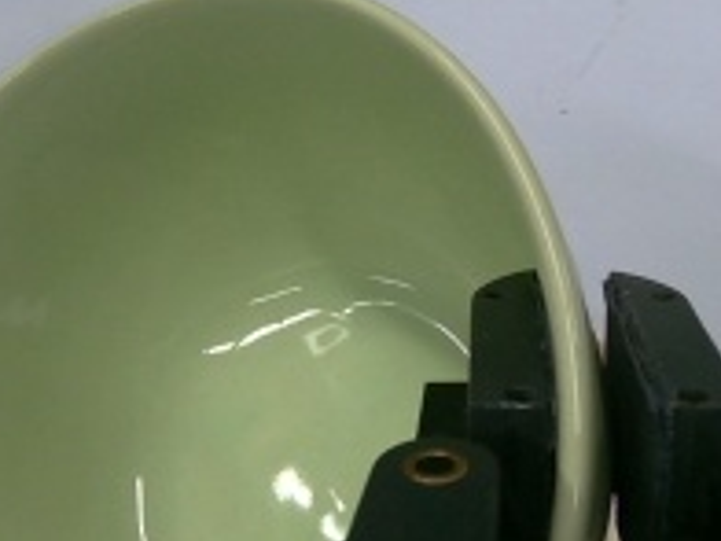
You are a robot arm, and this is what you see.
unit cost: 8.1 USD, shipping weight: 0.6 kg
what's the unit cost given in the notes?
The unit cost is 8.1 USD.
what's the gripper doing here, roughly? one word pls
Grasping
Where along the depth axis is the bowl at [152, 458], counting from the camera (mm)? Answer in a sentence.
The camera is separated from the bowl at [152, 458] by 139 mm.
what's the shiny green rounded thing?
It's a glossy green bowl.
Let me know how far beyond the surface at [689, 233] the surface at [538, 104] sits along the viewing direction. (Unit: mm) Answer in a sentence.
Taking the surface at [689, 233] as the reference, the surface at [538, 104] is farther away by 51 mm.
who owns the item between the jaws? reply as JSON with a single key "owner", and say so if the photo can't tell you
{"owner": "can't tell from the photo"}
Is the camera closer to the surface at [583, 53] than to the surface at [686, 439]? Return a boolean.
False
